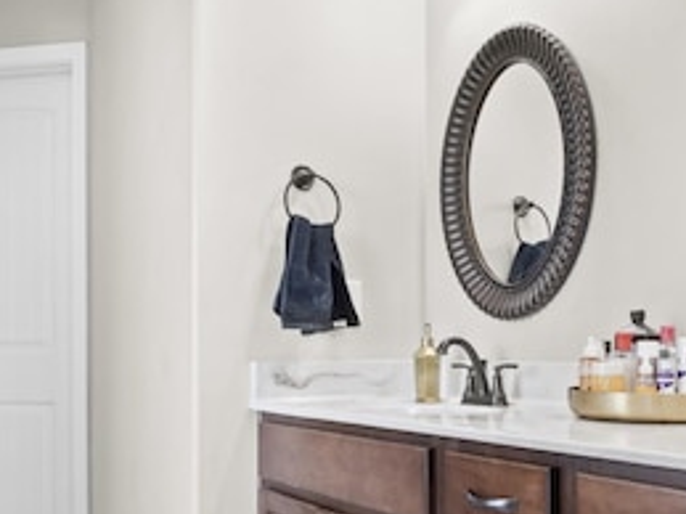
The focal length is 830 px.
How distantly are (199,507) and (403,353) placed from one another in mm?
733

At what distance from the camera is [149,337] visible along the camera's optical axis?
2481 millimetres

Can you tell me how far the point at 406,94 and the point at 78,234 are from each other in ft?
4.44

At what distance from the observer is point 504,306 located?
2195 mm

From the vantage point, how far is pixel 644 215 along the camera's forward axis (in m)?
1.83

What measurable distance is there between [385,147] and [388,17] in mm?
386

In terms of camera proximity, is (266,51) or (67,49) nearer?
(266,51)

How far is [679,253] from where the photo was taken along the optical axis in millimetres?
1743

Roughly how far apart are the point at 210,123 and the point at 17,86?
147 cm

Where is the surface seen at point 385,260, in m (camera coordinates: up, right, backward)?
(-0.02, 0.13, -2.44)

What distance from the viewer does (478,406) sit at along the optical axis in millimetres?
1996

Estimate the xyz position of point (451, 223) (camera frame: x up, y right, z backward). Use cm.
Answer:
(9, 32, -239)

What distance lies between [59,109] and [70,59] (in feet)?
0.65

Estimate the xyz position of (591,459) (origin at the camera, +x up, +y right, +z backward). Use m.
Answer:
(-0.30, 0.37, -1.19)

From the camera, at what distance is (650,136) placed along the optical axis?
72.3 inches

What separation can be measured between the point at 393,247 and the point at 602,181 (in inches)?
27.8

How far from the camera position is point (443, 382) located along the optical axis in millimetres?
2332

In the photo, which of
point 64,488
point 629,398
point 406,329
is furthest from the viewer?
point 64,488

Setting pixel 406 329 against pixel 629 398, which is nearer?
pixel 629 398

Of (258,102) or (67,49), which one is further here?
(67,49)

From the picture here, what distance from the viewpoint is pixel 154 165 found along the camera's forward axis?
249cm

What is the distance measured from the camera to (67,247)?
322 centimetres

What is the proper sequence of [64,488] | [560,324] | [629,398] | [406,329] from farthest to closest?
1. [64,488]
2. [406,329]
3. [560,324]
4. [629,398]
